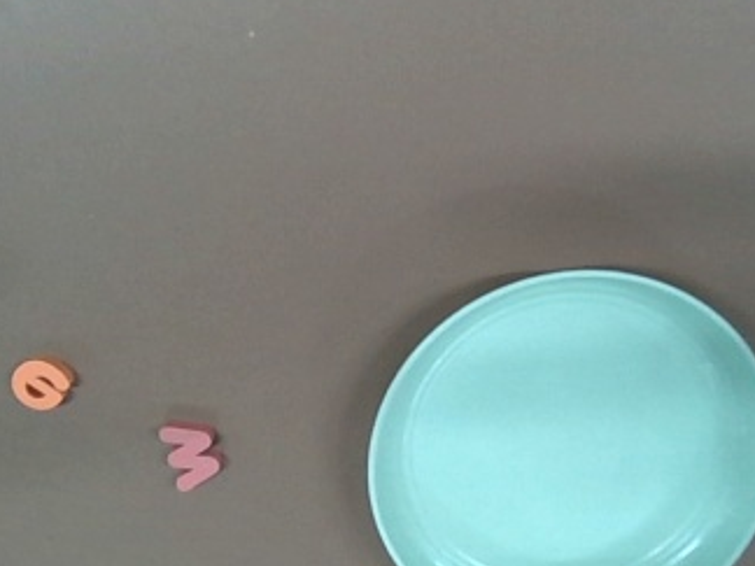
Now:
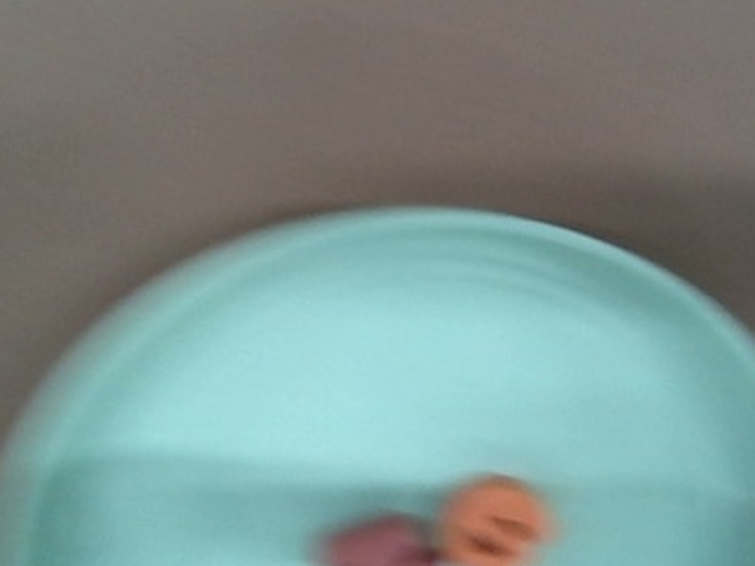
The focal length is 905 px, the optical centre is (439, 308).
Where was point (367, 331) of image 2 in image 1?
[520, 330]
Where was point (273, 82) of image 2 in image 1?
[460, 218]
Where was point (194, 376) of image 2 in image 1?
[439, 364]
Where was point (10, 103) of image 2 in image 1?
[337, 247]
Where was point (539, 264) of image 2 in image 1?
[601, 285]
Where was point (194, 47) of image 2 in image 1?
[421, 208]
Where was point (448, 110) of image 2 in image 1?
[545, 217]
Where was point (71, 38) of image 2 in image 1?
[364, 212]
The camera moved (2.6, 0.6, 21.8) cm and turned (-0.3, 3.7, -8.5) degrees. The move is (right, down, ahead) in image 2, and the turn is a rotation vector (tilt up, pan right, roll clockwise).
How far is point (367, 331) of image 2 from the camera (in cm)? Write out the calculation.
In image 1: (520, 330)
Lens distortion: small
Without the rotation = (520, 330) rotated by (0.3, -3.7, 8.5) degrees = (458, 333)
Parallax in x = 458 - 367 = 91 px
Pixels from centre = 458 - 439 = 19 px
Depth = (focal length * move right - pixels from centre * move ahead) / parallax = (905 * 2.6 - 19 * 21.8) / 91 = (2353 - 414.2) / 91 = 1938.8 / 91 = 21.3 cm
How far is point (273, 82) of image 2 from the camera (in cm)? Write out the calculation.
In image 1: (460, 218)
Lens distortion: small
Without the rotation = (460, 218) rotated by (0.3, -3.7, 8.5) degrees = (415, 213)
Parallax in x = 415 - 273 = 142 px
Pixels from centre = 415 - 439 = -24 px
Depth = (focal length * move right - pixels from centre * move ahead) / parallax = (905 * 2.6 - (-24) * 21.8) / 142 = (2353 - (-523.2)) / 142 = 2876.2 / 142 = 20.3 cm
